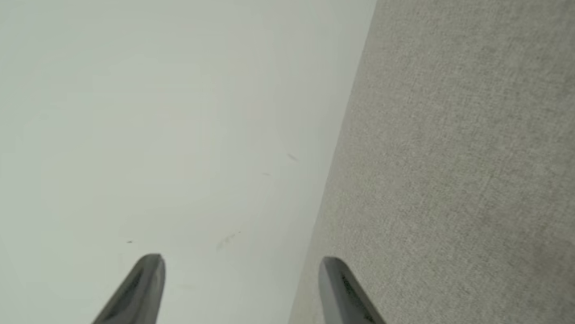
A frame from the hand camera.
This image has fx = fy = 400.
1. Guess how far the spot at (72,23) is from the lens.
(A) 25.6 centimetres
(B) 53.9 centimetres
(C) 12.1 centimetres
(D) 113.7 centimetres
(B)
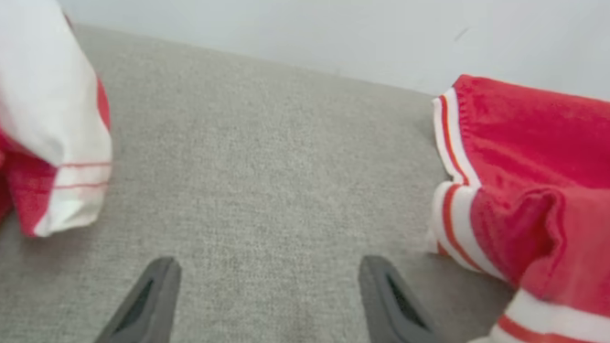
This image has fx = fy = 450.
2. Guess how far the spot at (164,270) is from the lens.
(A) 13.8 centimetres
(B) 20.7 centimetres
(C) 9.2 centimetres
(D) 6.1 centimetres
(C)
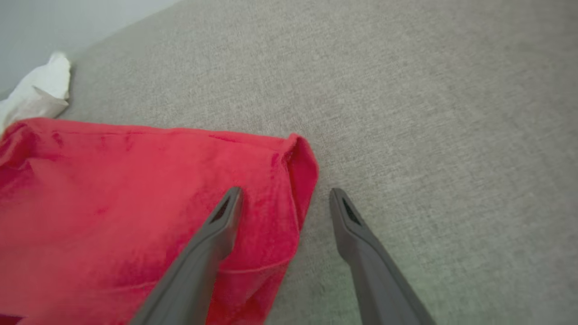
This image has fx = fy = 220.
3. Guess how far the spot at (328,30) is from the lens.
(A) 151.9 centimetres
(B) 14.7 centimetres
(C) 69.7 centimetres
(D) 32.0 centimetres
(B)
